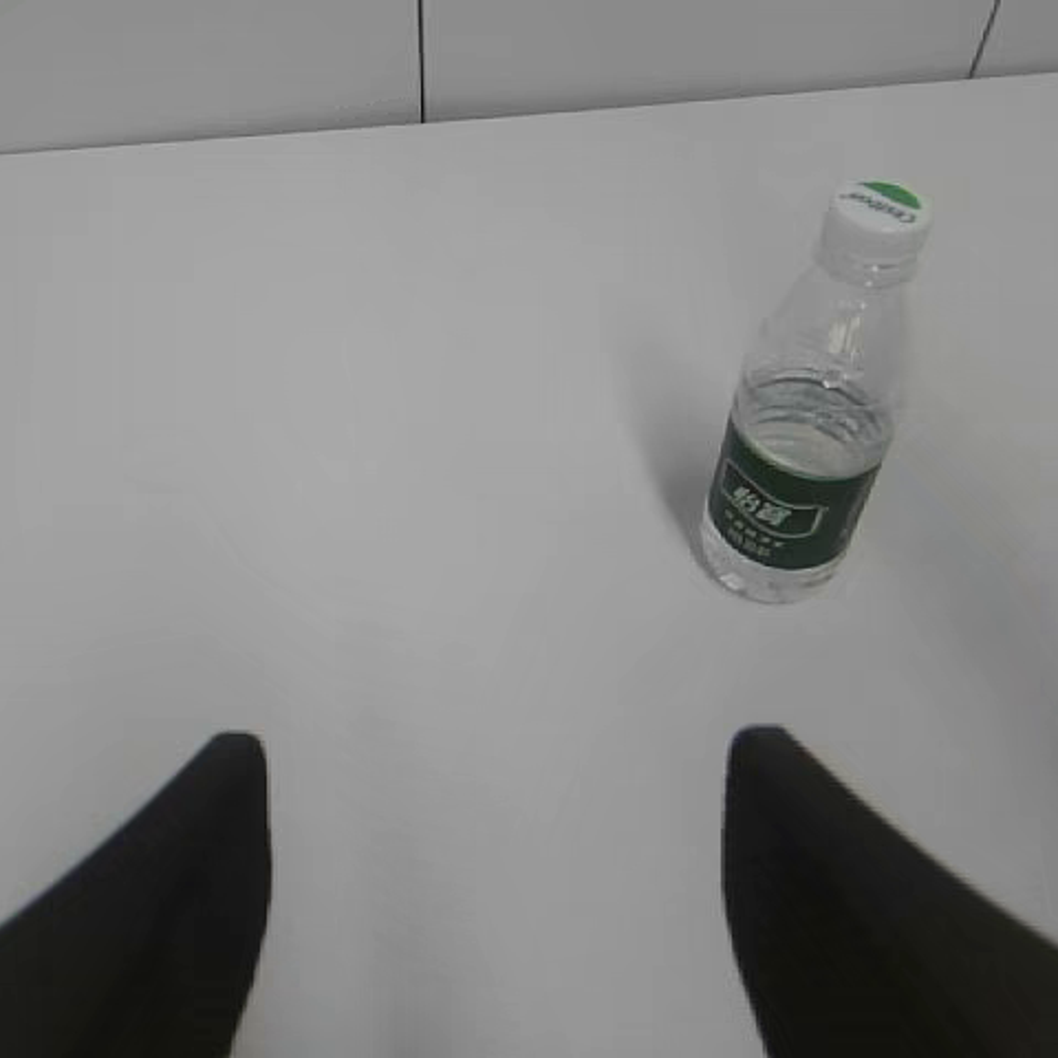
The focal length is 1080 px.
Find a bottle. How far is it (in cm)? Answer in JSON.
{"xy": [799, 452], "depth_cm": 38.3}
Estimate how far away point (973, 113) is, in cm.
73.3
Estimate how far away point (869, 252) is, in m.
0.342
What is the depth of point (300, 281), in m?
0.613
